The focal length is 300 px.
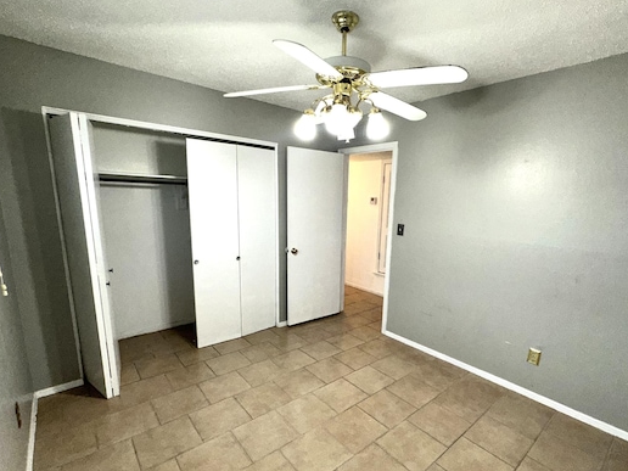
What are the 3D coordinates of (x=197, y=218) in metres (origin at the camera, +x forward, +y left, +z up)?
(2.73, 1.00, 0.13)

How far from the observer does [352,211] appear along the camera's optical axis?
4.98 metres

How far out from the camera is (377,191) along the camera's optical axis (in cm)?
454

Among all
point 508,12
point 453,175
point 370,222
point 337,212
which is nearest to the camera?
point 508,12

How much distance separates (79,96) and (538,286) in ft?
11.4

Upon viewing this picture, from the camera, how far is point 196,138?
281 centimetres

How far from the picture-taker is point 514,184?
7.12 ft

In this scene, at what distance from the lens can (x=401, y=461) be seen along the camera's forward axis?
157cm

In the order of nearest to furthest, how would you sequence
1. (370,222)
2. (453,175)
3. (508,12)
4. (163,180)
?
(508,12) → (453,175) → (163,180) → (370,222)

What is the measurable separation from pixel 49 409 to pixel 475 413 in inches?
114

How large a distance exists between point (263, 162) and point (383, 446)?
254cm

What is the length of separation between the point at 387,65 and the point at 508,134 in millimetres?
1024

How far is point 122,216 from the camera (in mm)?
2984

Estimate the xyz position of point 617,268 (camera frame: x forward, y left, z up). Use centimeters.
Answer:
(172, -188, -21)

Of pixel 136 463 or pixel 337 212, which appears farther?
pixel 337 212

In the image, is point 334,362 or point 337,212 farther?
point 337,212

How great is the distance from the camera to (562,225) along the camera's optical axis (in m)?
1.94

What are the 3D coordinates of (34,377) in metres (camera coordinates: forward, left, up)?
(2.18, 1.94, -1.01)

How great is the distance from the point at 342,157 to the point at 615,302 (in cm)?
264

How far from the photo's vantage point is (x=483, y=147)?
2.33 meters

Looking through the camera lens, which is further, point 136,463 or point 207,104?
point 207,104

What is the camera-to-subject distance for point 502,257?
7.36 ft

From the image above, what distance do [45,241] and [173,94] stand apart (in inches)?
56.0
